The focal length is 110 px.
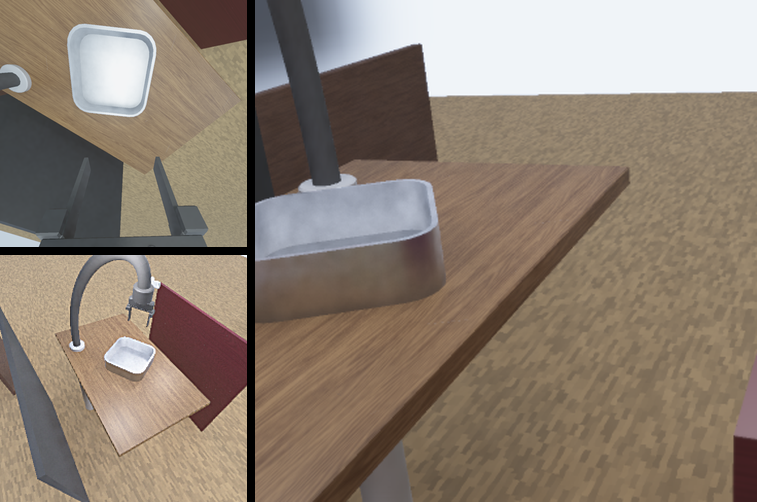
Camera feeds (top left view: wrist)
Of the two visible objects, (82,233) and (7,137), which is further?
(7,137)

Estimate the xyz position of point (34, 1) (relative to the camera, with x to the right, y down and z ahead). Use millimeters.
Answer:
(-241, -330, 310)

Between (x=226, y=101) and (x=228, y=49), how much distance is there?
2.897ft

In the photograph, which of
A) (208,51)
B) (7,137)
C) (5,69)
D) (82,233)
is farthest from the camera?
(208,51)

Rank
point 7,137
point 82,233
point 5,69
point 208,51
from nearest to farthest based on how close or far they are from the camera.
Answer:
point 5,69, point 82,233, point 7,137, point 208,51

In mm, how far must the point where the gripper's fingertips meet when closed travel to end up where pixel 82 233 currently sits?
521

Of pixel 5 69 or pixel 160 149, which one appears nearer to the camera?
pixel 5 69

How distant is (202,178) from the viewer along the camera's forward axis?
64.58 inches

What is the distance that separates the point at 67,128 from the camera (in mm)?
490

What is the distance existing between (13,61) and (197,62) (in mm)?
599

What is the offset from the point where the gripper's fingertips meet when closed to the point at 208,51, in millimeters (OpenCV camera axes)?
(701, -639, 813)

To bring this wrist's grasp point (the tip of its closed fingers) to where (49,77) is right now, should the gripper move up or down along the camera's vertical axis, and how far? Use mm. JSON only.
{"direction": "up", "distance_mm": 207}

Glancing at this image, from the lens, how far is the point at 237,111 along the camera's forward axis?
117.0 centimetres

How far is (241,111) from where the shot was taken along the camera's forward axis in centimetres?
116.8

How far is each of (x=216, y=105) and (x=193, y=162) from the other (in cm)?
135.0

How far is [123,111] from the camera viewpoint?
400mm

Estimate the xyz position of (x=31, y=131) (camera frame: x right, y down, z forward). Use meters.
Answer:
(-0.496, 0.042, 0.617)

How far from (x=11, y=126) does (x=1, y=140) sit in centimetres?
9.7

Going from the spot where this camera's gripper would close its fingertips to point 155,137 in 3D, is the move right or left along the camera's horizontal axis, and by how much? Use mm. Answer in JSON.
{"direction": "right", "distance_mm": 142}

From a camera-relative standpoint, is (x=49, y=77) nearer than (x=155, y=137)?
Yes

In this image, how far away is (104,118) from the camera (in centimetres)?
46.2

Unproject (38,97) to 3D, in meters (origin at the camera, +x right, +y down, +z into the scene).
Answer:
(-0.319, -0.099, 0.432)

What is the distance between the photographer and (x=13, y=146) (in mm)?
512

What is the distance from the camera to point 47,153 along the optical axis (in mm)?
582

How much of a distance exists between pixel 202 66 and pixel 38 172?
0.753 meters

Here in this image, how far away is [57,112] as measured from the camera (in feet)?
1.506

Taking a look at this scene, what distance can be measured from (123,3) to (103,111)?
0.298 metres
